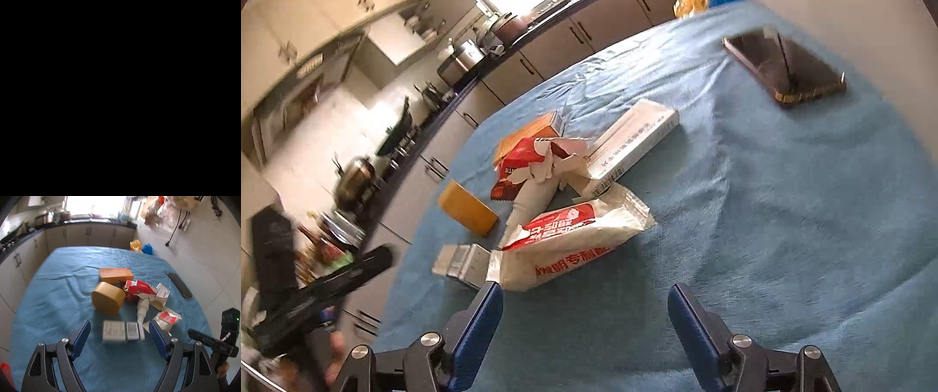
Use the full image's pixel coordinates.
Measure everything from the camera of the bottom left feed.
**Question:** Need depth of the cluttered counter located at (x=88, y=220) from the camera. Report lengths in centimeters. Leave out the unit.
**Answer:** 101.2

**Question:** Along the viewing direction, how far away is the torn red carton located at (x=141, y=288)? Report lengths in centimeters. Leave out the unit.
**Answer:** 22.8

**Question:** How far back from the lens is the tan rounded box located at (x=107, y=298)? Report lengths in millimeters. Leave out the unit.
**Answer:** 169

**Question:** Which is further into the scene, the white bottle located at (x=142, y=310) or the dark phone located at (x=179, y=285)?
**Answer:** dark phone

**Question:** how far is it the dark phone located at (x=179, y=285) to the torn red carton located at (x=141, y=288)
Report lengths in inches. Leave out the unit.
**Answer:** 10.8

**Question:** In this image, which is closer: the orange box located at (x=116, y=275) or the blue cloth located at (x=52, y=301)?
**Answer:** blue cloth

